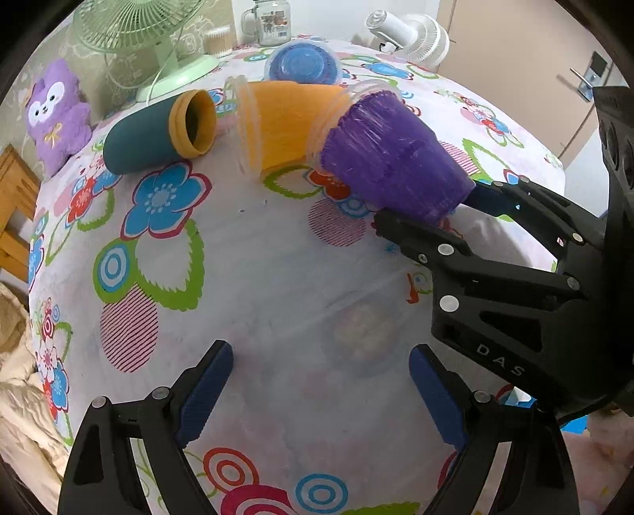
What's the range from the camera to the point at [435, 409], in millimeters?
Approximately 79 millimeters.
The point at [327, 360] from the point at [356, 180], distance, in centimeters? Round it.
Roughly 9 centimeters in a straight line.
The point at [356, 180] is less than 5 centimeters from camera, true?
no
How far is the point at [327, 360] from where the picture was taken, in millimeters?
Estimated at 117 millimeters.
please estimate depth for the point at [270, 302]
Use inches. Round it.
That's 5 inches.
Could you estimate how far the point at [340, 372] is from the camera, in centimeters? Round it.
The depth is 11 centimeters.
